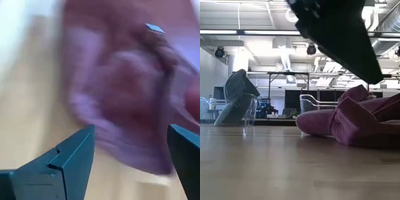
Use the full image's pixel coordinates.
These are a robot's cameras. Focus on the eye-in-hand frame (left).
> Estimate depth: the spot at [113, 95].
Looks like 7.1 in.
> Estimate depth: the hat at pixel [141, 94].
Looks like 7.0 in.
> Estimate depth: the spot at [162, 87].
Looks like 6.9 in.
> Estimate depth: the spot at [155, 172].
Looks like 6.0 in.
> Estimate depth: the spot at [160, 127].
Looks like 6.3 in.
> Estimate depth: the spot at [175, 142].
Looks like 3.6 in.
